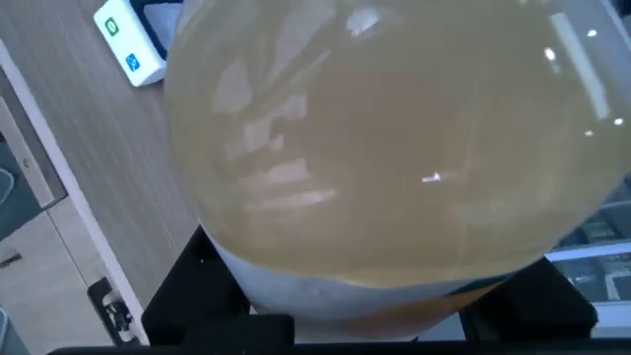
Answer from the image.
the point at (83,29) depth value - 372 millimeters
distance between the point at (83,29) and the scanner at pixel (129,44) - 54 millimeters
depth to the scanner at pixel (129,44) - 379 millimeters
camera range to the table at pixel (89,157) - 349 millimeters
